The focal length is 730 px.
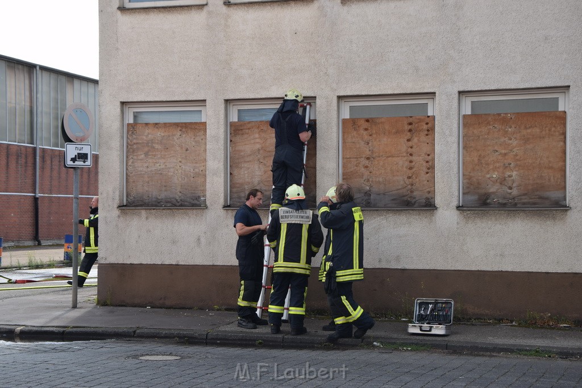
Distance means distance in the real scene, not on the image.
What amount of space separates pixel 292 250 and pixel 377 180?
231 cm

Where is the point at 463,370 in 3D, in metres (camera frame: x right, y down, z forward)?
(1.73, 1.77, 7.32)

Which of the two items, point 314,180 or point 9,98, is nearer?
point 314,180

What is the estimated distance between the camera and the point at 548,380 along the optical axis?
6840mm

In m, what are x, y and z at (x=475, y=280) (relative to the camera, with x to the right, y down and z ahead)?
(2.65, 1.25, 10.50)

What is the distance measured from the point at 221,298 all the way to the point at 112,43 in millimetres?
4567

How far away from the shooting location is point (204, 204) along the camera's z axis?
1176 centimetres

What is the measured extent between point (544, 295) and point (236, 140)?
5193mm

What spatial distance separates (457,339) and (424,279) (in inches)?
68.9

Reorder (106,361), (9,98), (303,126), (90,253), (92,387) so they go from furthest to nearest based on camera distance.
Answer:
(9,98) → (90,253) → (303,126) → (106,361) → (92,387)

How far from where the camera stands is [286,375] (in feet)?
22.9

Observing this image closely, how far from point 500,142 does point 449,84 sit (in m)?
1.13

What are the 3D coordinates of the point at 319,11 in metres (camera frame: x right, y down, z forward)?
(0.44, -2.80, 11.17)

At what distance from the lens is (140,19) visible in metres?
11.9

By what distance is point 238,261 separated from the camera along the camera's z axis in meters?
10.1

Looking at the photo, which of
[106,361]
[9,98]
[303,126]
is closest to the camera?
[106,361]

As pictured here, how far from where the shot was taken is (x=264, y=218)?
11375 mm

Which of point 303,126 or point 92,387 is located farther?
point 303,126

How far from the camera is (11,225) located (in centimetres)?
3594

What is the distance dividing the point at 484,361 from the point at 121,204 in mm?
6603

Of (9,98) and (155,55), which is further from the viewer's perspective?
(9,98)

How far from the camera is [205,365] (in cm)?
751

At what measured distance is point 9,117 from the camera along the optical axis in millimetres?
35906
